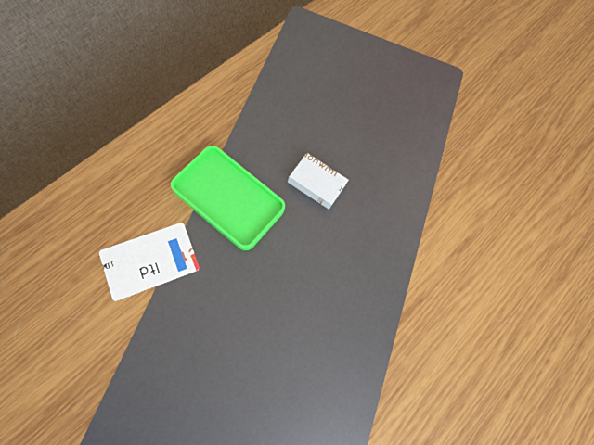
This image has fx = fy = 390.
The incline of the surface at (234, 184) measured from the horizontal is 0 deg.
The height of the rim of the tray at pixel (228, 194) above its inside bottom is 0.9 cm.
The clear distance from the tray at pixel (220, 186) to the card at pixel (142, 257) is 1.8 cm.
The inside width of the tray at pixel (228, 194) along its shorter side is 6.3 cm.
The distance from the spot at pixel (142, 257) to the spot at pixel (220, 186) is 10.8 cm.
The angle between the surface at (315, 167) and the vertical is 90 deg.
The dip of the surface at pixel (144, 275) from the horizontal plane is 0 deg.
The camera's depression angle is 71 deg.
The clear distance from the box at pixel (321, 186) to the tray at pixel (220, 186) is 2.4 cm.
